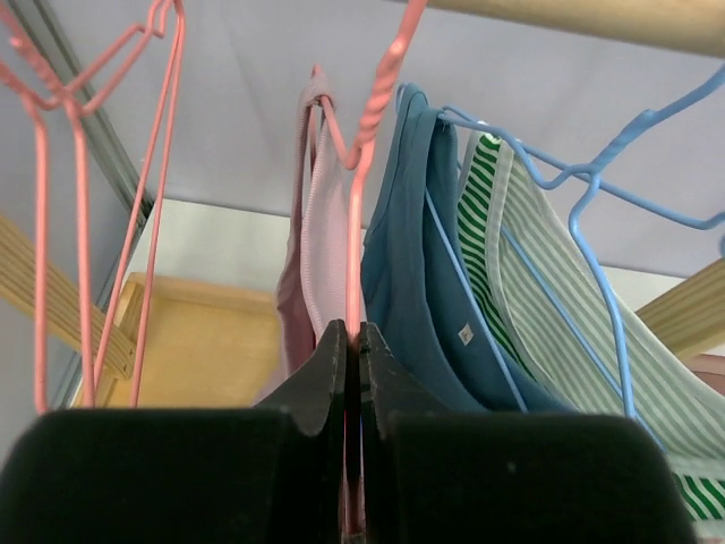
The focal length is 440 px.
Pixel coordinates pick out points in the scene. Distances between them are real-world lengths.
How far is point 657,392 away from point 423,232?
184mm

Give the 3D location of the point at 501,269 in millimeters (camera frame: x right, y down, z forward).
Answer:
(110, -6, 355)

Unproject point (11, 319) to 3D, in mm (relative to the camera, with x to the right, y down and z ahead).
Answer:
(-403, 49, 500)

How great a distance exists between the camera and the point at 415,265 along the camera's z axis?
35.2 cm

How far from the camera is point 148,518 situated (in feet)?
0.097

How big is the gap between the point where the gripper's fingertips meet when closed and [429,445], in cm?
11.7

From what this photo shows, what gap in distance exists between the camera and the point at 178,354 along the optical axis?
0.614 meters

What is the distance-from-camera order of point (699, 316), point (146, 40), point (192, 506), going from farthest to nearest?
point (146, 40), point (699, 316), point (192, 506)

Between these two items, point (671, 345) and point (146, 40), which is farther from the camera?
point (146, 40)

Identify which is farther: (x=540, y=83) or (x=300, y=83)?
(x=300, y=83)

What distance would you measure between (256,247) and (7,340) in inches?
13.36

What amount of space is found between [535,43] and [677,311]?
289 mm

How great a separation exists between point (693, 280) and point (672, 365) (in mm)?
85

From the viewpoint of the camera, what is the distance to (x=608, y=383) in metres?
0.295

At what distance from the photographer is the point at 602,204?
640mm

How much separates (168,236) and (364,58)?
42.7 centimetres

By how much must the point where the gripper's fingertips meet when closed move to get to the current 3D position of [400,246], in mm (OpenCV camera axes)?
(32, -44, 216)

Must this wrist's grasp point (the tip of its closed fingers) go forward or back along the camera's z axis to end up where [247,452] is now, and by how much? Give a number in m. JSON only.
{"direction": "back", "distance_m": 0.117}

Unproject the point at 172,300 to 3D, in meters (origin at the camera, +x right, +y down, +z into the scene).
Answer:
(-0.282, 0.037, 0.648)

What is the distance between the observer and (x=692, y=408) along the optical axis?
9.60 inches

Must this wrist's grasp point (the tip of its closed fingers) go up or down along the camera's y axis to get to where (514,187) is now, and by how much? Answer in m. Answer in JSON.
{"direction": "up", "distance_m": 0.082}

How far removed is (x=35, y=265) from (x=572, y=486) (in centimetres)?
45.0

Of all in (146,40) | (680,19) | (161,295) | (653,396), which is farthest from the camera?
(161,295)

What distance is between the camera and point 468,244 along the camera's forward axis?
1.187 ft

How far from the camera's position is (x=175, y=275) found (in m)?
0.674

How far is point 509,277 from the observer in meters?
0.352

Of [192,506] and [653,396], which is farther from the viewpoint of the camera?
[653,396]
